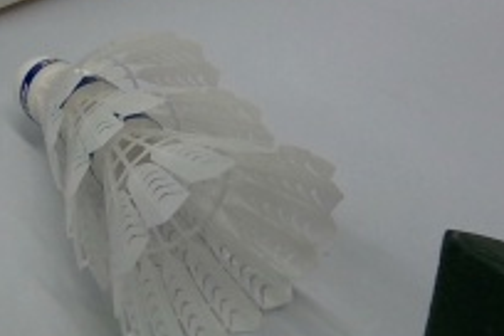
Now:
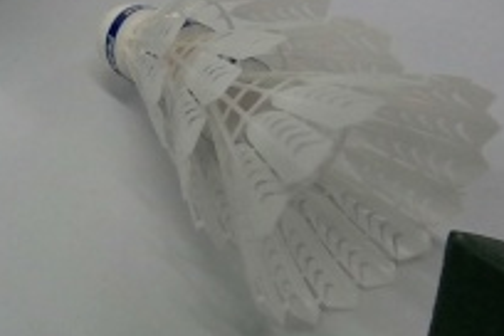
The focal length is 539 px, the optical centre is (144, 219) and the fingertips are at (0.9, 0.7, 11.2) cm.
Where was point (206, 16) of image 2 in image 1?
[113, 75]
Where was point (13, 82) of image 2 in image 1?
out of view
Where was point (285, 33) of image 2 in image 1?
[165, 96]
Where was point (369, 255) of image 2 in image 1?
[239, 303]
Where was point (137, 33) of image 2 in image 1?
[48, 83]
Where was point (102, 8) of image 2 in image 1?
[23, 57]
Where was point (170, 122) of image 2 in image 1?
[66, 166]
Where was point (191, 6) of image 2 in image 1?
[97, 64]
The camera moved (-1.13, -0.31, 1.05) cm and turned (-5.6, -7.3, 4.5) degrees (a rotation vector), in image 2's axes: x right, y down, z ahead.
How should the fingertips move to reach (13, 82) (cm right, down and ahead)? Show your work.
In image 1: out of view, so can't triangulate
Depth by eye: about 21.5 cm
Right of the camera = (x - centre x) * depth / focal length = (13 - 144) * 21.5 / 539 = -5.2 cm
Down from the camera = (y - centre y) * depth / focal length = (82 - 219) * 21.5 / 539 = -5.5 cm
From the fingertips = (right, down, depth) - fingertips = (-5.2, -5.5, 21.5) - (0.9, 0.7, 11.2) = (-6.1, -6.2, 10.3) cm
Between the fingers? no
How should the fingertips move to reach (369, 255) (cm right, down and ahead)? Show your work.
In image 1: (239, 303)
Lens distortion: small
Without the rotation = (239, 303) rotated by (5.6, 7.3, -4.5) degrees = (315, 241)
Shift in x = 315 - 369 = -54 px
Pixels from centre = 315 - 144 = 171 px
Depth = (focal length * move right - pixels from centre * move ahead) / shift = (539 * (-1.13) - 171 * 1.05) / (-54) = (-609.07 - 179.55) / (-54) = -788.62 / (-54) = 14.6 cm
Right of the camera = (x - centre x) * depth / focal length = (369 - 144) * 14.6 / 539 = 6.1 cm
Down from the camera = (y - centre y) * depth / focal length = (255 - 219) * 14.6 / 539 = 1.0 cm
From the fingertips = (right, down, depth) - fingertips = (6.1, 1.0, 14.6) - (0.9, 0.7, 11.2) = (5.2, 0.3, 3.4) cm
Between the fingers? no
